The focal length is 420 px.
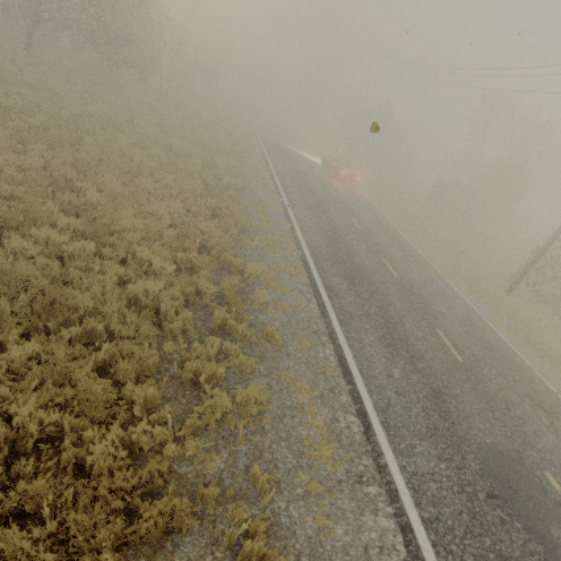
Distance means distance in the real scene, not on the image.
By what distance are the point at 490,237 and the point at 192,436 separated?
34.7m

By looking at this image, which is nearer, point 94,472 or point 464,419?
point 94,472

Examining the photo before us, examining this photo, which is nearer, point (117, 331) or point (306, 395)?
point (117, 331)

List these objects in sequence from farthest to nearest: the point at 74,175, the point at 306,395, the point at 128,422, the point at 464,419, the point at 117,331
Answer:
1. the point at 74,175
2. the point at 464,419
3. the point at 306,395
4. the point at 117,331
5. the point at 128,422

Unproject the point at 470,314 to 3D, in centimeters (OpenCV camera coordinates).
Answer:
(706, 125, 1490)

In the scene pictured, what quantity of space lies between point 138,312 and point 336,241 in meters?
9.53

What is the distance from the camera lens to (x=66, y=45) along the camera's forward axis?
3369cm

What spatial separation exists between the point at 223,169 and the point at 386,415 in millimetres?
14268

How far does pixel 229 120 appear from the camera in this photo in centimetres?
3302

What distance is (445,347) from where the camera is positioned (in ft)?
36.9

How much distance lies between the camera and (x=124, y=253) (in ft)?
31.2

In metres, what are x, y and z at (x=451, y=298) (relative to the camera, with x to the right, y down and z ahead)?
(6.59, 0.70, 15.61)

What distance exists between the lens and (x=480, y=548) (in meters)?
5.69

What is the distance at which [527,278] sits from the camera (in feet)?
70.4

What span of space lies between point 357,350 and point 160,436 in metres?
5.11

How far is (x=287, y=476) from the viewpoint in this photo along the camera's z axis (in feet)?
19.6

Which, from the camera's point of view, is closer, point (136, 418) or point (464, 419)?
point (136, 418)

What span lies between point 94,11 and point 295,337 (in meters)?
22.7

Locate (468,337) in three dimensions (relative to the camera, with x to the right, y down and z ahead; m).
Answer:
(5.86, 1.79, 12.54)

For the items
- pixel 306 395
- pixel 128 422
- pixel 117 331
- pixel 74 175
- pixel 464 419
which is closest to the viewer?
pixel 128 422

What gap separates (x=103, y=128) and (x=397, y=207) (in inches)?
751

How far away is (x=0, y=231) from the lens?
901cm
